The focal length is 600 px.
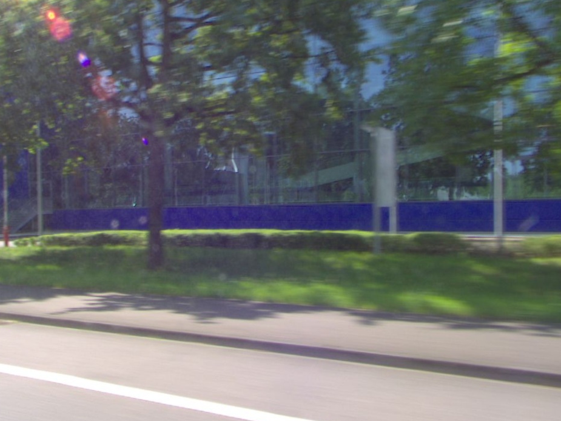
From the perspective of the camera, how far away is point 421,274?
1565 centimetres

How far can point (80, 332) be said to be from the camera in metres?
8.23

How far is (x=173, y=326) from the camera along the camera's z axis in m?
8.04

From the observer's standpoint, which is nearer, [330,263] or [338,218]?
[330,263]

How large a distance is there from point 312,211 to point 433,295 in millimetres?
25698

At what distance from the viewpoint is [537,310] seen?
8.57 meters

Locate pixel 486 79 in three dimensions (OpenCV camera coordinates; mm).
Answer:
(4866, -3007, 15137)

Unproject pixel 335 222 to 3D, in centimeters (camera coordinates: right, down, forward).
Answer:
(310, 72, 3591)

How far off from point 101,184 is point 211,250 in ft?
158

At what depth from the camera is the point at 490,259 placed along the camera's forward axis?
18.4 metres

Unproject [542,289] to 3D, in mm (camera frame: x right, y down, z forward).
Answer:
(4849, 1433, 11884)

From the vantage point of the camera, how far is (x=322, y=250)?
20.9 m

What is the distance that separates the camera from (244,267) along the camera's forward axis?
1813 centimetres

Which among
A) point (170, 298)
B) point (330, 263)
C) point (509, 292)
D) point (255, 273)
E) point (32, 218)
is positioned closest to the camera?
point (170, 298)

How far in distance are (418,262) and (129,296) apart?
929 cm

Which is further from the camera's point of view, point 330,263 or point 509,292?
point 330,263

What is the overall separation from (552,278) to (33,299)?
36.8 feet

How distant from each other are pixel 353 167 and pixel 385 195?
31395 mm

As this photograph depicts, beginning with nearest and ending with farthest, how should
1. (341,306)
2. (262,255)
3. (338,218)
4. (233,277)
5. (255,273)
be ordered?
(341,306), (233,277), (255,273), (262,255), (338,218)

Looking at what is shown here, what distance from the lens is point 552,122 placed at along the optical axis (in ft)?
49.7

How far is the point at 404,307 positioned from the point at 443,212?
2514 cm

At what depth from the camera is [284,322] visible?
8425 millimetres

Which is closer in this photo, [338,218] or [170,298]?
[170,298]
